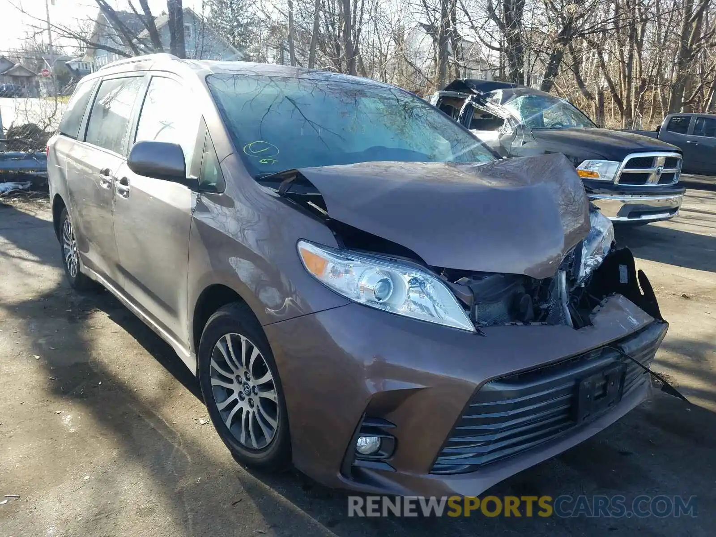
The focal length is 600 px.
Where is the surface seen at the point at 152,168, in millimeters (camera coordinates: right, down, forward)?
(-961, -469, 2814)

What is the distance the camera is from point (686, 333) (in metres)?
4.56

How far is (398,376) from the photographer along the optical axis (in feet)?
6.74

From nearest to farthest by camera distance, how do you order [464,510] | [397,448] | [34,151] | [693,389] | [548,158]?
[397,448]
[464,510]
[548,158]
[693,389]
[34,151]

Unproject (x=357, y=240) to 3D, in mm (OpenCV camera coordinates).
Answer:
(-1, -106, 2314)

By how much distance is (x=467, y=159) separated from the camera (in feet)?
11.6

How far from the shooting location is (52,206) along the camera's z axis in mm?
5312

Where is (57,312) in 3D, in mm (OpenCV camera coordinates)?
(-2388, 350, 4766)

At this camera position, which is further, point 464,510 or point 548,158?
point 548,158

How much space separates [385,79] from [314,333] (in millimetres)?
13302

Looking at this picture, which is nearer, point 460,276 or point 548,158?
point 460,276

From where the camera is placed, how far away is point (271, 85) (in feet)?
11.2

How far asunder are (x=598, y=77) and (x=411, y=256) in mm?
21983

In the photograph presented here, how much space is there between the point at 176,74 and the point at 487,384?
2533mm

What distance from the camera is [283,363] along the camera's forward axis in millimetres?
2297

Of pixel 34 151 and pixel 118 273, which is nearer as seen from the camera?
pixel 118 273

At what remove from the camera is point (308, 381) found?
87.1 inches

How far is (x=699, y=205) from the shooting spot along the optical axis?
36.3 ft

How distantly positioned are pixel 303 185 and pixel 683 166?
14.3 m

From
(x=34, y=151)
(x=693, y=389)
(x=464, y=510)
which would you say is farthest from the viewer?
(x=34, y=151)

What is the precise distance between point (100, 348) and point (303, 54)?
37.1 ft

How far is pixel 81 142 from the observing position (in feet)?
14.9

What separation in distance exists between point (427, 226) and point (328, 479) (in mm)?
1024
